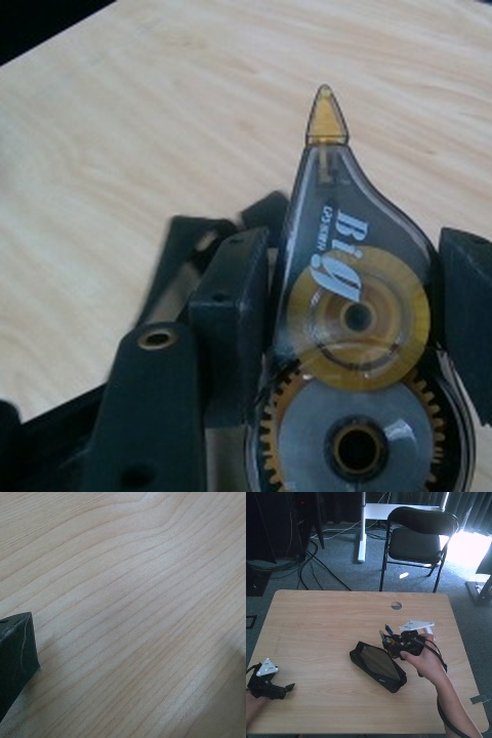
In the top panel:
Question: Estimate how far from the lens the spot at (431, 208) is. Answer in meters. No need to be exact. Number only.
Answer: 0.27

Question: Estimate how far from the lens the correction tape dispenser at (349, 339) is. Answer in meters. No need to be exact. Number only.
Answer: 0.09

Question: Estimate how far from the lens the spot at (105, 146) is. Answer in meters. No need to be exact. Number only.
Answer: 0.38

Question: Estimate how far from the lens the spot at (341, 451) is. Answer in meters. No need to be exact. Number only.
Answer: 0.08

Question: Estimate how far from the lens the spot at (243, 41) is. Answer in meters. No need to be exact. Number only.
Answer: 0.42

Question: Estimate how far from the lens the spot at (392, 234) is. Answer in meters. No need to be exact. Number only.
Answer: 0.09

